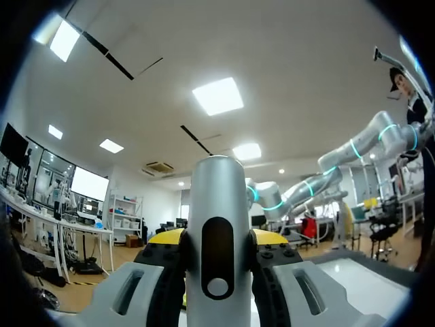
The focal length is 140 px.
**Is the probe at (217,231) out past 0.2 m from the camera?**
no

**What's the spatial distance between the probe at (217,231) and the surface at (127,113)? (Unit: meters)**
2.7 m

**I'd like to know how much farther the surface at (176,179) is than the surface at (152,120) from where the camera is. (Unit: meters)**
2.6 m

**What depth would a depth sensor at the camera report for the surface at (179,61)? (Unit: meters)**
1.3 m

**For this image, determine the depth of the surface at (127,113). (Unit: meters)**
2.0 m

